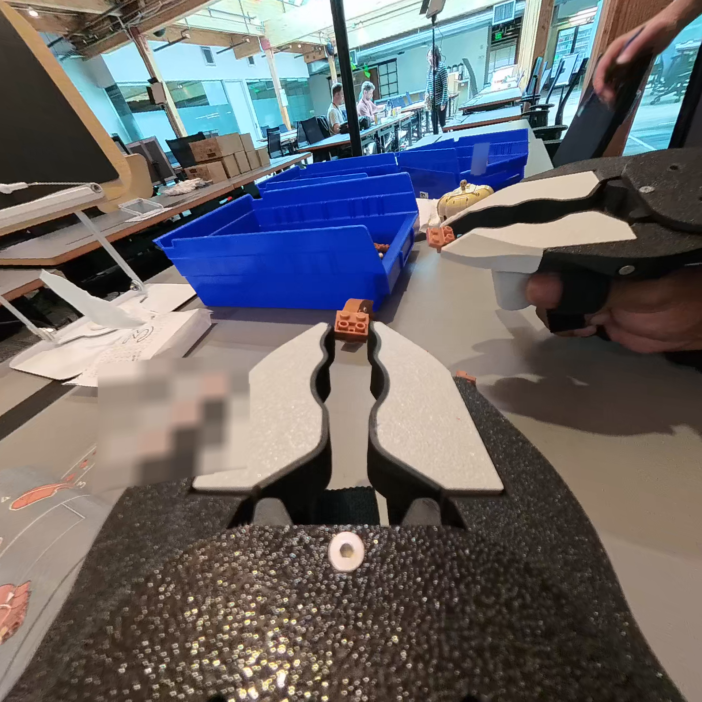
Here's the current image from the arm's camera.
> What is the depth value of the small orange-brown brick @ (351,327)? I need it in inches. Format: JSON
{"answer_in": 5.6}
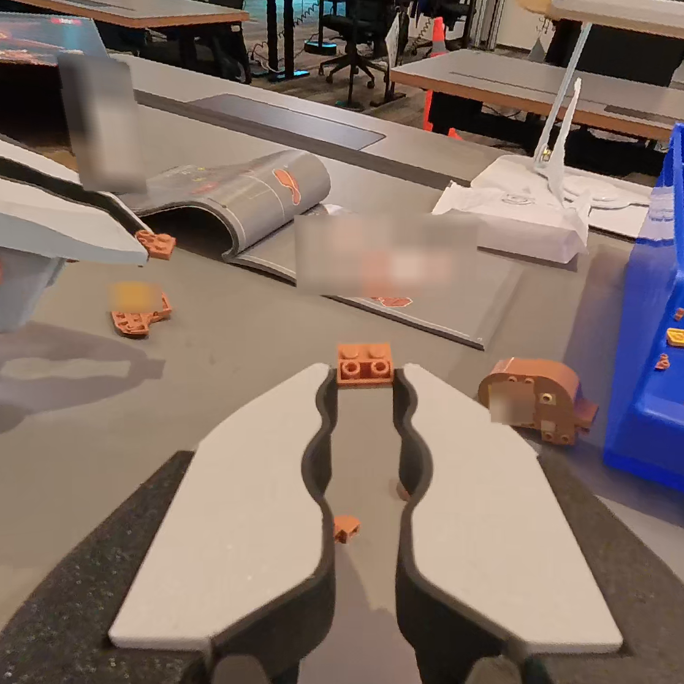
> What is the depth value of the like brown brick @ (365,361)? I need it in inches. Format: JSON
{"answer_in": 5.5}
